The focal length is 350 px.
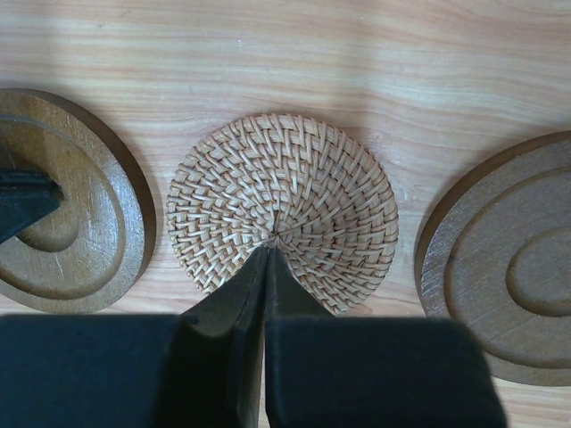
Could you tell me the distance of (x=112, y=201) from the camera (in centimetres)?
15.1

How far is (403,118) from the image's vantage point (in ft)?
0.424

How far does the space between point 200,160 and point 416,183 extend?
8.7 centimetres

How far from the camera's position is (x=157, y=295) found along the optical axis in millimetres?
177

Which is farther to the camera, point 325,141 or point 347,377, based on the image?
point 325,141

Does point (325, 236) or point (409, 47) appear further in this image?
point (325, 236)

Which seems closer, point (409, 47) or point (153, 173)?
point (409, 47)

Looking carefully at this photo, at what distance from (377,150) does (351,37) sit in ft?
0.138

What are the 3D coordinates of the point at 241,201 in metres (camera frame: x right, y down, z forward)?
(-0.017, -0.004, 0.145)

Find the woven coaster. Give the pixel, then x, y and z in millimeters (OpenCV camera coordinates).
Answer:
(285, 178), at (1, -13, 139)

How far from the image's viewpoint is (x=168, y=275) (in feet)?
0.562

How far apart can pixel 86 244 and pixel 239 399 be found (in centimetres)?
13.2

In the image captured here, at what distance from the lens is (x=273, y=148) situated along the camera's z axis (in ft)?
0.445

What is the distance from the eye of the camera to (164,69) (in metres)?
0.135

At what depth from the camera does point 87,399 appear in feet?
0.095

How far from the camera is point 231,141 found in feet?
0.451

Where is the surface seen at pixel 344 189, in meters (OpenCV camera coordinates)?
(0.024, -0.009, 0.136)

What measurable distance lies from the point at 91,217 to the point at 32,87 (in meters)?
0.060
